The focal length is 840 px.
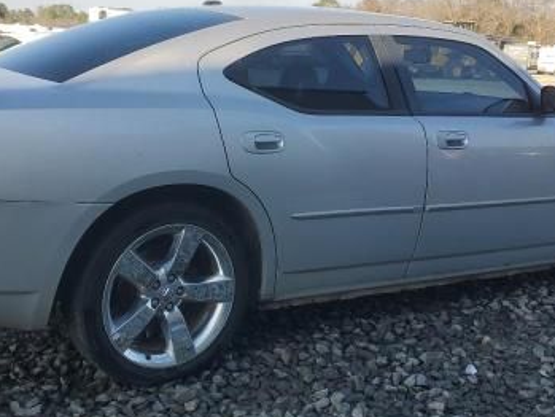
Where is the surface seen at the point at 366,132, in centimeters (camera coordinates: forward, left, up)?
(371, -39, 33)

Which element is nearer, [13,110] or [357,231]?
[13,110]

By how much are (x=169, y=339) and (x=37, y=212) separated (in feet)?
2.51

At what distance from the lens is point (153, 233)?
126 inches

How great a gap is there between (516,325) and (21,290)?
2436 mm

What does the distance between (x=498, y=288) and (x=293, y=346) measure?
1498 mm

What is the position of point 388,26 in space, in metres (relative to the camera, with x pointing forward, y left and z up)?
(4.05, -0.53, 0.87)

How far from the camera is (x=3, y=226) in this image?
9.50ft

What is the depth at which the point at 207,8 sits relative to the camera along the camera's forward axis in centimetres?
401

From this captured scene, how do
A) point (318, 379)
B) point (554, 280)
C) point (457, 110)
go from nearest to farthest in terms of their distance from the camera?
point (318, 379)
point (457, 110)
point (554, 280)

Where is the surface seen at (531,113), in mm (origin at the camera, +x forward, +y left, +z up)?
(4429, -1317, 491)

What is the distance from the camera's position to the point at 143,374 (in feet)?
10.8

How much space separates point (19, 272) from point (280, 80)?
1366 millimetres

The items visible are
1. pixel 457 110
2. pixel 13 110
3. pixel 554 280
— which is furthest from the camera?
pixel 554 280

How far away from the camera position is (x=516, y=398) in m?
3.45

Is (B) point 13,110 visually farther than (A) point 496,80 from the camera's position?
No

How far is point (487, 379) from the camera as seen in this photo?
3598 mm

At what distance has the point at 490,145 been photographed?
4121mm

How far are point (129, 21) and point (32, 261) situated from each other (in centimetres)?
145

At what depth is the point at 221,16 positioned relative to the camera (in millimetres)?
3776

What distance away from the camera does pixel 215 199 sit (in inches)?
133

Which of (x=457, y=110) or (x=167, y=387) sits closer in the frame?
(x=167, y=387)

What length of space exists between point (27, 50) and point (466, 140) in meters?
2.09
